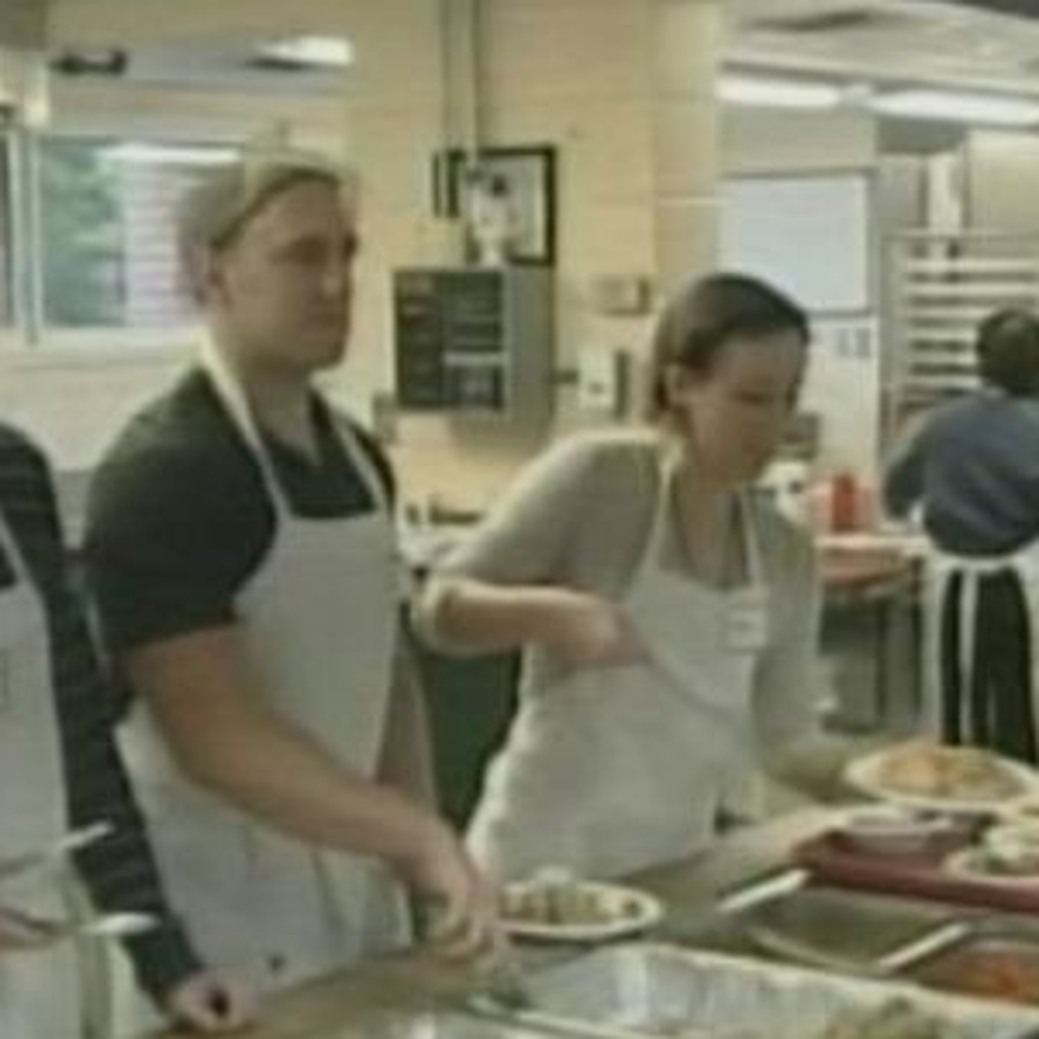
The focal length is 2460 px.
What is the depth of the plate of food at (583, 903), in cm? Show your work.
Opposite edges: (502, 907), (664, 907)
Real span ≈ 15.5 cm
Span in pixels = 664 - 502 = 162 px
Distance from the camera = focal length × real span / span in pixels = 2460 × 15.5 / 162 = 235.4 cm
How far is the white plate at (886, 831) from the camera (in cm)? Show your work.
Opposite edges: (834, 825), (952, 830)
Real span ≈ 13.0 cm
Span in pixels = √((952 - 834)² + (830 - 825)²) = 118 px
Distance from the camera = focal length × real span / span in pixels = 2460 × 13.0 / 118 = 271.0 cm
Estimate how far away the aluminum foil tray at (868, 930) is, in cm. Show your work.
Opposite edges: (740, 915), (945, 949)
Real span ≈ 20.5 cm
Span in pixels = √((945 - 740)² + (949 - 915)²) = 208 px
Distance from the camera = focal length × real span / span in pixels = 2460 × 20.5 / 208 = 242.5 cm
